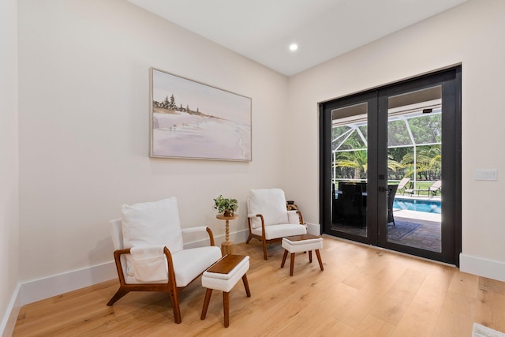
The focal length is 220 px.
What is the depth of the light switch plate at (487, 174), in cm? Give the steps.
Edges: (474, 175), (497, 174)
Physical span ~ 25.8 cm
Span in pixels = sqrt((497 - 474)**2 + (175 - 174)**2) = 23 px
Depth = focal length * physical span / span in pixels = 220 * 25.8 / 23 = 246.8 cm
